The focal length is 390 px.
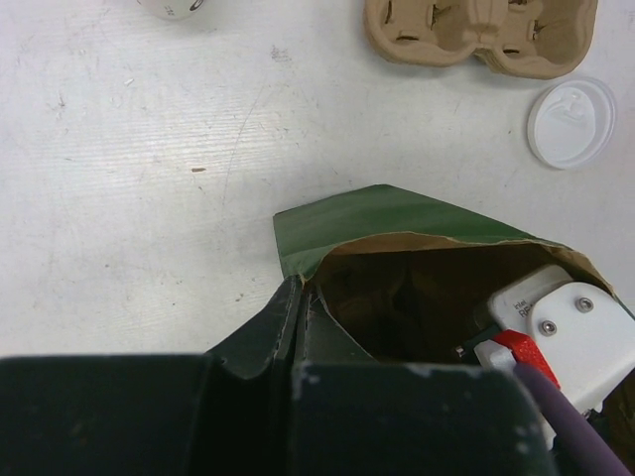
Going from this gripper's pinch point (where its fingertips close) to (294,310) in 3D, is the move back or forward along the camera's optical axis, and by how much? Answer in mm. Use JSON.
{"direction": "back", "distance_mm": 42}

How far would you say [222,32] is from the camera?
0.345m

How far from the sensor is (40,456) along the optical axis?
2.9 cm

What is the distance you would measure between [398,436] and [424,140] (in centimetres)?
40.1

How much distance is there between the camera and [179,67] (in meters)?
0.344

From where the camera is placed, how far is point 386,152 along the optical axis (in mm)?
393

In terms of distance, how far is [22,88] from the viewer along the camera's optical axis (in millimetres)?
325

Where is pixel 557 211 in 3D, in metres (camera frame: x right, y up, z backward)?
(0.276, 0.035, -0.442)

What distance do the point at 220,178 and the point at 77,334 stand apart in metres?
0.202

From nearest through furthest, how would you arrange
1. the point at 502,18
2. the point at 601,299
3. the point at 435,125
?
the point at 601,299
the point at 502,18
the point at 435,125

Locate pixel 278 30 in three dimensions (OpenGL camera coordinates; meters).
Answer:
(-0.034, 0.194, -0.354)

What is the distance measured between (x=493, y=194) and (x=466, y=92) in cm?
11.2

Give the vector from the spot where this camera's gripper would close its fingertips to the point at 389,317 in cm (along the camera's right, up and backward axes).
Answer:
(7.5, -5.4, -22.0)

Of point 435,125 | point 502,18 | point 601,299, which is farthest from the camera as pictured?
point 435,125

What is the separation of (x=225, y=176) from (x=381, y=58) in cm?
18.8

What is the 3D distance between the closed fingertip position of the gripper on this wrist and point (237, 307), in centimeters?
26.0

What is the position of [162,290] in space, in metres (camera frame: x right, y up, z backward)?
(-0.148, -0.046, -0.377)

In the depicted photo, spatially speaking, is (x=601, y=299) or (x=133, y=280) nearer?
(x=601, y=299)

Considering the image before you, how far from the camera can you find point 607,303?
139 millimetres

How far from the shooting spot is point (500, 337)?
13.4 cm

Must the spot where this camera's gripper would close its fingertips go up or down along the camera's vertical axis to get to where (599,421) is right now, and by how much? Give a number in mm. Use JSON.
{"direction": "down", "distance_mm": 60}

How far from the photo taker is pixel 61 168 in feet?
1.120

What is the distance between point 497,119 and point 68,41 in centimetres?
41.0

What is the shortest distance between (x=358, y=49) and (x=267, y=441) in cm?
38.0

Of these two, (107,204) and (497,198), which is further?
(497,198)

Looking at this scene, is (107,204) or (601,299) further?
(107,204)

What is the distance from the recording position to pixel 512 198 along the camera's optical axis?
0.428 m
